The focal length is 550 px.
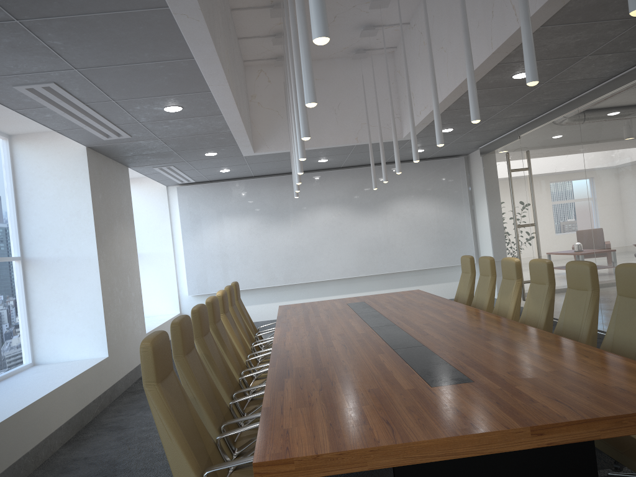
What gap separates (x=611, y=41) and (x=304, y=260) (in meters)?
8.10

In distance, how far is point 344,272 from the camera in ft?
41.1

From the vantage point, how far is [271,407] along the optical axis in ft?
10.7

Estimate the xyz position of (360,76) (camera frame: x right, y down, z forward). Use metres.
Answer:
(0.74, -2.82, 9.60)

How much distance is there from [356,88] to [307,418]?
7.57m

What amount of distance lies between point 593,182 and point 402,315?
363cm

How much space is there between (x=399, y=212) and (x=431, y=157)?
147cm

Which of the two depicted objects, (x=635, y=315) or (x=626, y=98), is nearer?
(x=635, y=315)

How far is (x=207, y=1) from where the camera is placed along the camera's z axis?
13.9 feet

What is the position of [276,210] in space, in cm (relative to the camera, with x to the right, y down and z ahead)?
(-94, -63, 1247)

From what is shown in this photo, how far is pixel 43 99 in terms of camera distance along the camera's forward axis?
17.4 feet

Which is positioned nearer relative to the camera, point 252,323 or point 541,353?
point 541,353

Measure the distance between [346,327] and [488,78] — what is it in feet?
10.8

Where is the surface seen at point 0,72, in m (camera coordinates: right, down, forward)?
(-2.60, -1.36, 4.52)

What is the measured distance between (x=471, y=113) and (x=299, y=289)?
8.83 meters

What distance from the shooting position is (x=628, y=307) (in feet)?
14.0

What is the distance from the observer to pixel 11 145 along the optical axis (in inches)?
296

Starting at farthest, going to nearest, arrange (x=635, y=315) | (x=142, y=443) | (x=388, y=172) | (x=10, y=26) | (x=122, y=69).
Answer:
(x=388, y=172), (x=142, y=443), (x=122, y=69), (x=635, y=315), (x=10, y=26)

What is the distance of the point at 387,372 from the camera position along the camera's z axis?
12.3 feet

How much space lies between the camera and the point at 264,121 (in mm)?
9503

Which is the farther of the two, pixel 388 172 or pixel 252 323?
pixel 388 172

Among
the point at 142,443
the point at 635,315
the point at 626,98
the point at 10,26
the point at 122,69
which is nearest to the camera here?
the point at 10,26

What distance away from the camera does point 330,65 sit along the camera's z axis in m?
9.58
